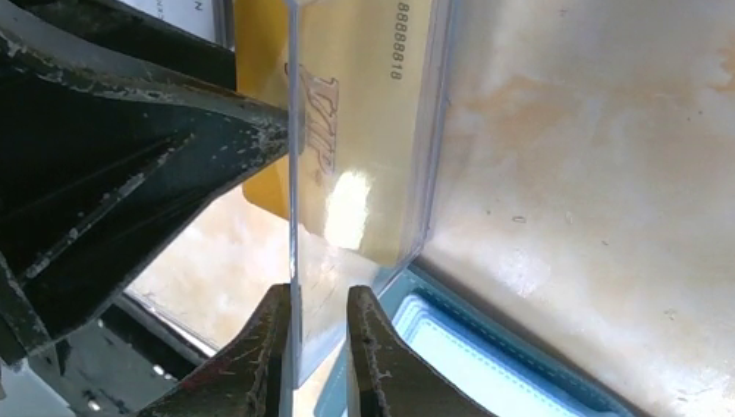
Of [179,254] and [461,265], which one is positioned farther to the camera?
[179,254]

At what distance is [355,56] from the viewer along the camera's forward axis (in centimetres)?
14.5

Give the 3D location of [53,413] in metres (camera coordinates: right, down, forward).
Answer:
(-0.231, 0.150, 0.453)

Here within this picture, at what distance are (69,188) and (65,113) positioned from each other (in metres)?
0.018

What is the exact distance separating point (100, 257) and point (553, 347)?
0.120m

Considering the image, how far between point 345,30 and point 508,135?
0.152ft

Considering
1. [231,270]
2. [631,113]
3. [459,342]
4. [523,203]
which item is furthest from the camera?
[231,270]

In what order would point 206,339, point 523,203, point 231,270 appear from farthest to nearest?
point 206,339 > point 231,270 > point 523,203

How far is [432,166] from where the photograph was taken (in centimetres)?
16.8

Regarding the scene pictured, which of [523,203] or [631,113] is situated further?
[523,203]

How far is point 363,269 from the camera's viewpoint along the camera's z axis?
7.37 inches

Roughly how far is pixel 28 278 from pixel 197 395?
58 mm

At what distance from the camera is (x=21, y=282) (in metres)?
0.116

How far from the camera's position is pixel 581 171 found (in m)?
0.148

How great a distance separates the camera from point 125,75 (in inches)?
4.41

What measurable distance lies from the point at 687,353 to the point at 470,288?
0.057 metres

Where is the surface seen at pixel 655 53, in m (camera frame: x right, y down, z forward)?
(0.057, -0.031, 0.128)

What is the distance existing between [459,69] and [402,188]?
1.30 inches

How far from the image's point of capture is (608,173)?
0.145m

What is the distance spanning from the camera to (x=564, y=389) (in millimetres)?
175

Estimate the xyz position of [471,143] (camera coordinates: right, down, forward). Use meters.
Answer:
(0.026, -0.016, 0.161)

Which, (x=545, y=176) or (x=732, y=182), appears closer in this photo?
(x=732, y=182)

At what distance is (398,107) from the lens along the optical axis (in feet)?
0.483
